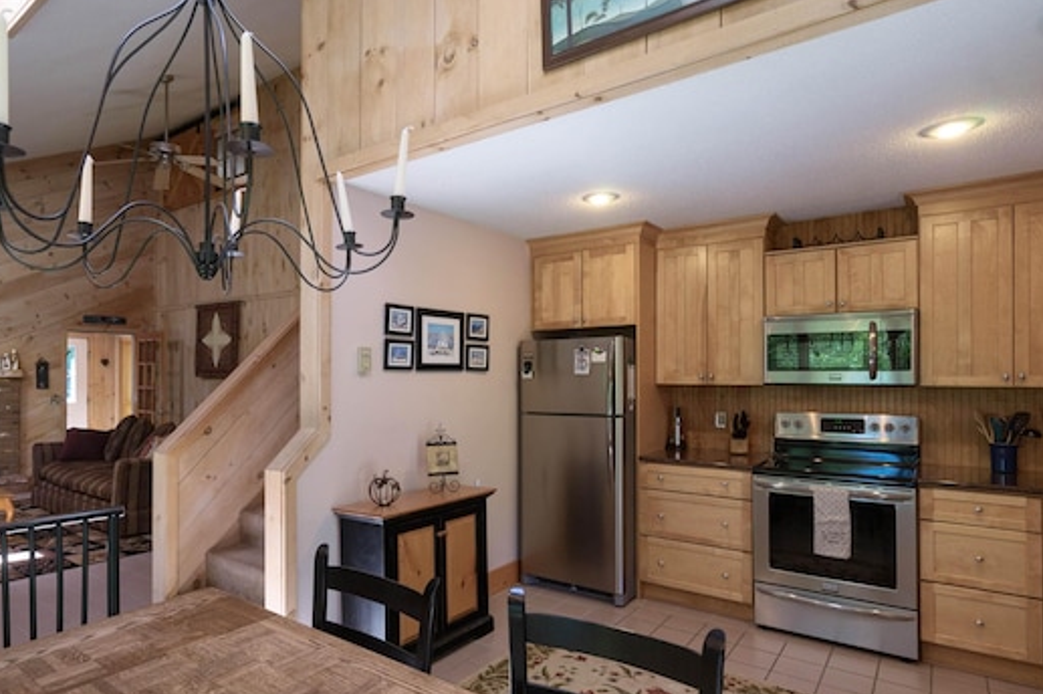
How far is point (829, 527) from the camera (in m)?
3.39
